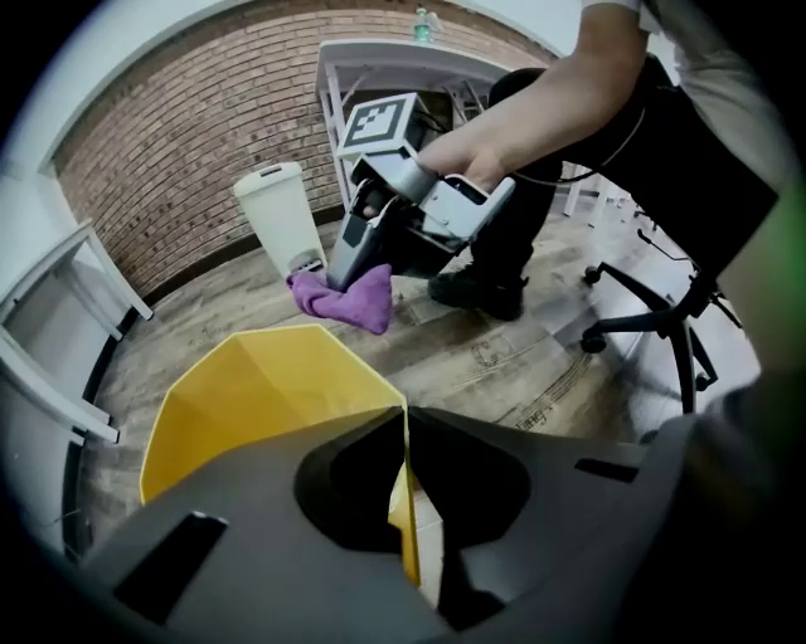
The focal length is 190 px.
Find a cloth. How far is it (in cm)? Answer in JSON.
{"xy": [351, 297], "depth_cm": 16.9}
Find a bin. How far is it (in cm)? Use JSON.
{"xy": [253, 390], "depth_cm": 15.0}
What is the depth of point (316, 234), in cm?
65.1
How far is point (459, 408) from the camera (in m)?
0.354
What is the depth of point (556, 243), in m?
0.768
